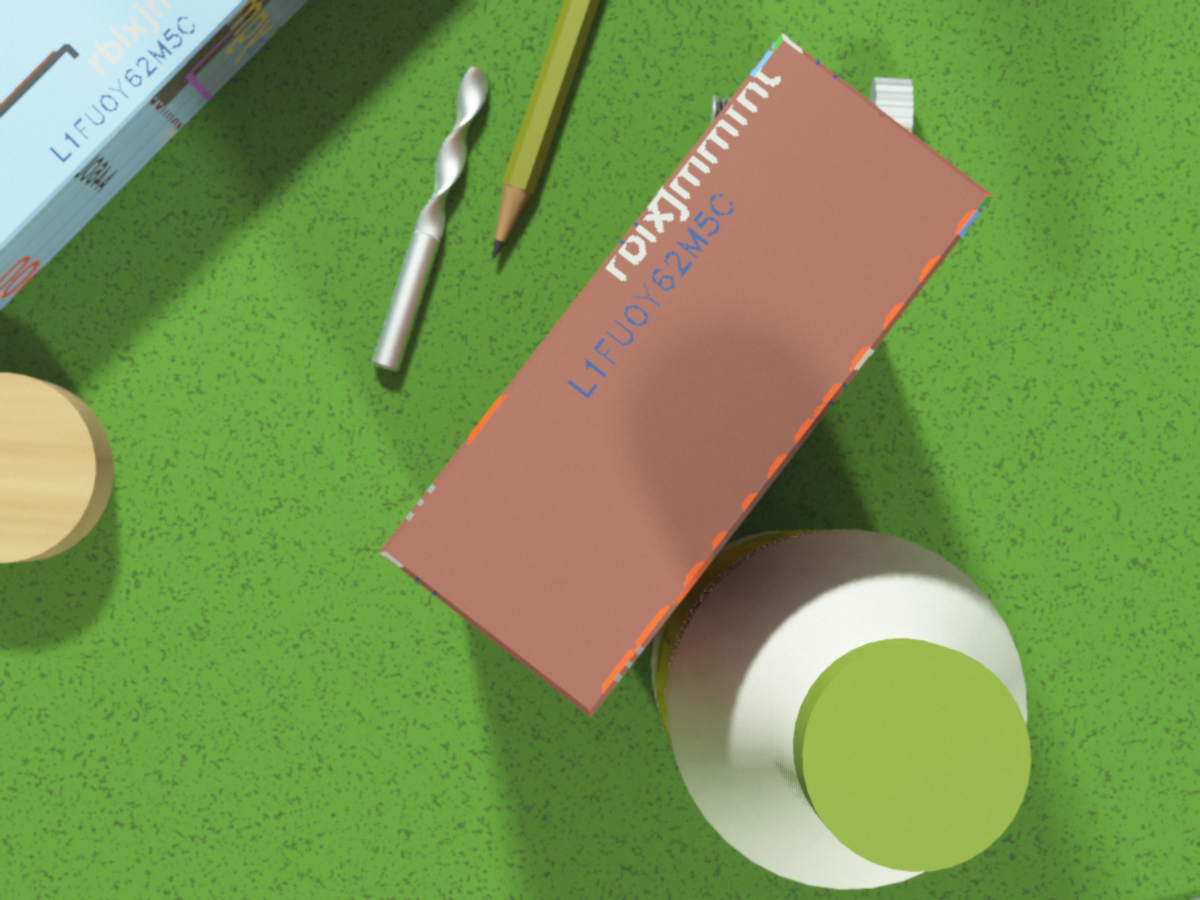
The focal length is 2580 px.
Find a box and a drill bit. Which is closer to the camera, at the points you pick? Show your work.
Box: pixel (686, 375), depth ≈ 38.9 cm
Drill bit: pixel (429, 228), depth ≈ 56.8 cm
Depths: 38.9 < 56.8
Answer: box
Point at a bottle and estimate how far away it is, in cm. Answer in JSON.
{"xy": [844, 706], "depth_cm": 33.9}
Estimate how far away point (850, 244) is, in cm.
39.0
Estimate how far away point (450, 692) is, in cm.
56.9
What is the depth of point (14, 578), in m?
0.570
